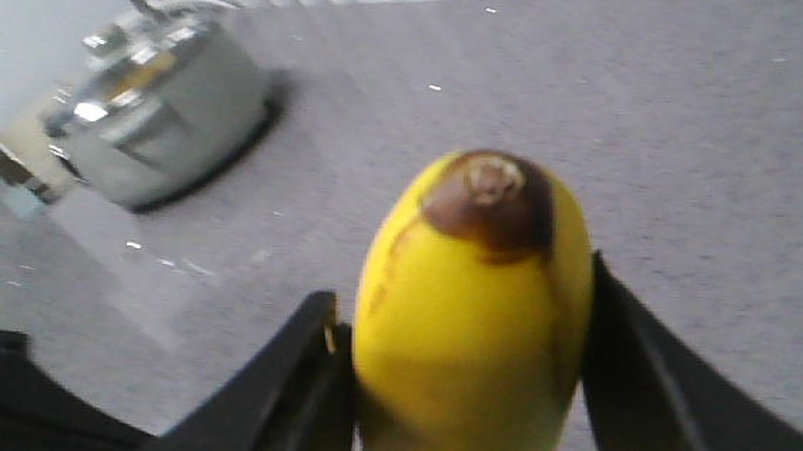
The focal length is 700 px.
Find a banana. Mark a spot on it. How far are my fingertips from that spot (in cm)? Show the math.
Where the fingertips would meet: at (470, 339), depth ≈ 11.7 cm
Banana: at (471, 327), depth ≈ 8.5 cm
Ahead = object depth − fingertip depth = 8.5 − 11.7 = -3.2 cm
Right of the fingertips ≈ -0.1 cm
Down from the fingertips ≈ -1.0 cm
Distance = √(ahead² + right² + down²) = √((-3.2)² + (-0.1)² + (-1.0)²) = 3.4 cm
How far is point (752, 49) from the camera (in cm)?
55.8
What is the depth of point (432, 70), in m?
0.794
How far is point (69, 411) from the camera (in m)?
0.226
